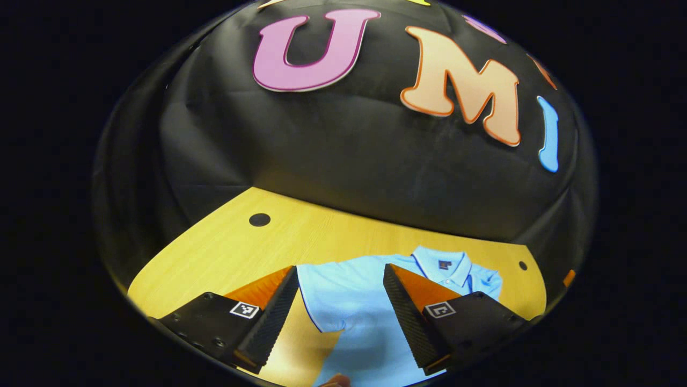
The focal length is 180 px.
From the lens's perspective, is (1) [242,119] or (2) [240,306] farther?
(1) [242,119]

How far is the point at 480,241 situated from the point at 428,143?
0.383m

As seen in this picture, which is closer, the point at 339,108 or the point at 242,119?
the point at 339,108

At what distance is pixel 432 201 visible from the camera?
382 millimetres

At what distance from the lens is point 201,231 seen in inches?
11.57

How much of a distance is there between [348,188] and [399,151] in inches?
6.24

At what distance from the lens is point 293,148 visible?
0.383 meters

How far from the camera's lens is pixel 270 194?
1.610 ft

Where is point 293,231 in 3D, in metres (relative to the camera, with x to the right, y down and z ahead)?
(-0.112, 0.091, 0.367)

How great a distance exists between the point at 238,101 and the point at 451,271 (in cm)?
69.6

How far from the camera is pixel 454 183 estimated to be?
34.1cm

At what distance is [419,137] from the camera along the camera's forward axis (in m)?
0.310

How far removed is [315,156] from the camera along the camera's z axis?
385 mm

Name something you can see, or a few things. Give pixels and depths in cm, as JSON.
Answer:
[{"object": "wooden table", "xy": [214, 252], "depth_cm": 25.7}, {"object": "light blue polo shirt", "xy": [354, 301], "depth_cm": 22.4}]

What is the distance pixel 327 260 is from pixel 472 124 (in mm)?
439

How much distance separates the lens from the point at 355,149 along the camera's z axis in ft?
1.165

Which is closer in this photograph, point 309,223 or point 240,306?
point 240,306

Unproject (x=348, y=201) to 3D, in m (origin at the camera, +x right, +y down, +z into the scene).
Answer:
(0.013, 0.018, 0.438)
